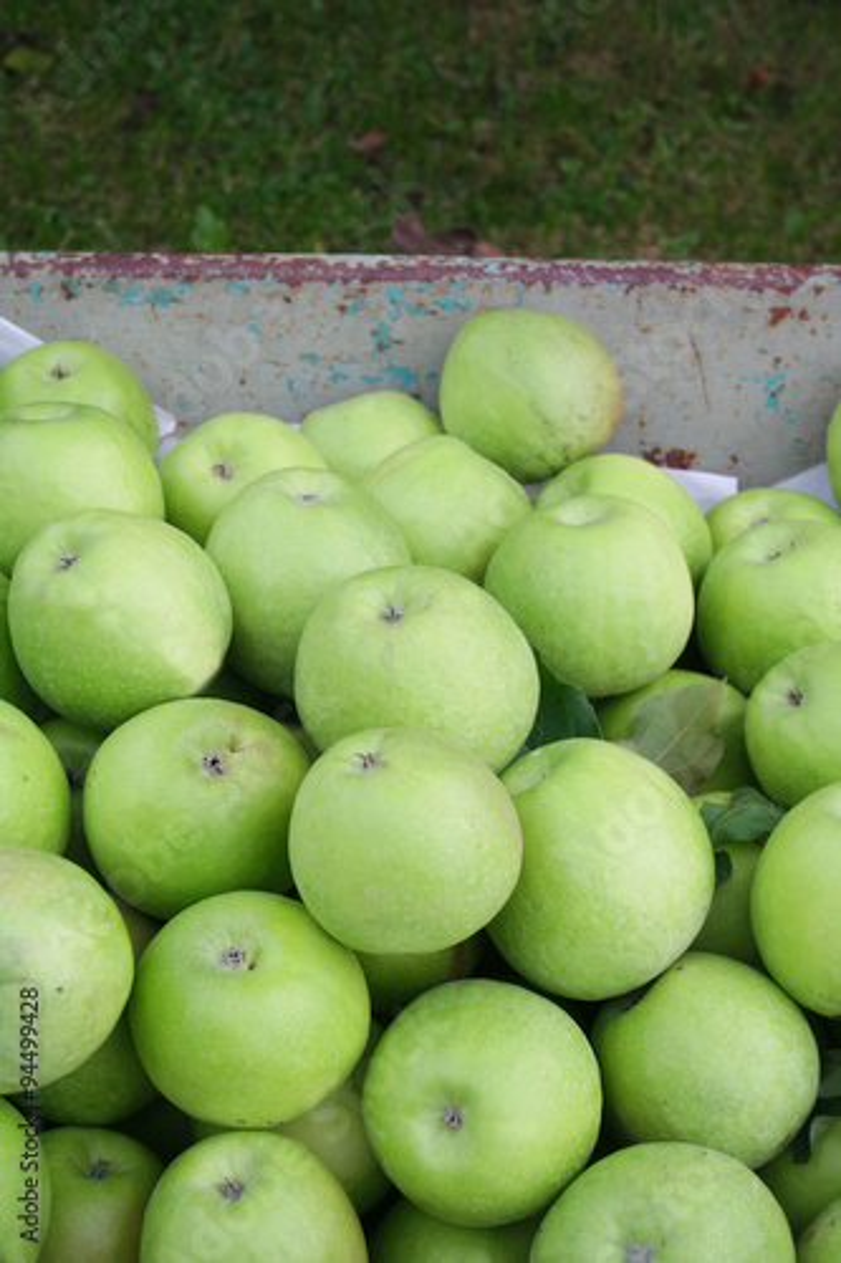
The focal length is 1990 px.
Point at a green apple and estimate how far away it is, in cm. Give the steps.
Location: (602, 870)
Edges: (599, 999), (604, 741)
Size in the image = sqrt((604 - 599)**2 + (999 - 741)**2) = 258 px
Real size ~ 7.9 cm
Distance from the camera = focal length * real size / size in the image = 1990 * 7.9 / 258 = 60.9 cm
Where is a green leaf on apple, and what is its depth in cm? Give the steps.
Location: (680, 733)
Edges: (673, 779), (693, 685)
Size in the image = sqrt((693 - 673)**2 + (779 - 685)**2) = 96 px
Real size ~ 3.3 cm
Distance from the camera = focal length * real size / size in the image = 1990 * 3.3 / 96 = 68.4 cm
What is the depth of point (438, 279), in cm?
89.2
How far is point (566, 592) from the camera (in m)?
0.708
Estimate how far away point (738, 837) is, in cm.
65.4
